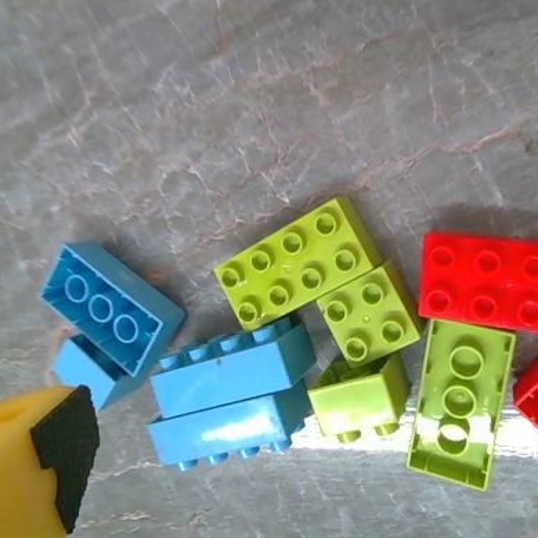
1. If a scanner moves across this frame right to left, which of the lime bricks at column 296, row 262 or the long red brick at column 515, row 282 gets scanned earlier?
the long red brick
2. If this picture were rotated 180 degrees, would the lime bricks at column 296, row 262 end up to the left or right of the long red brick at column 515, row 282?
right
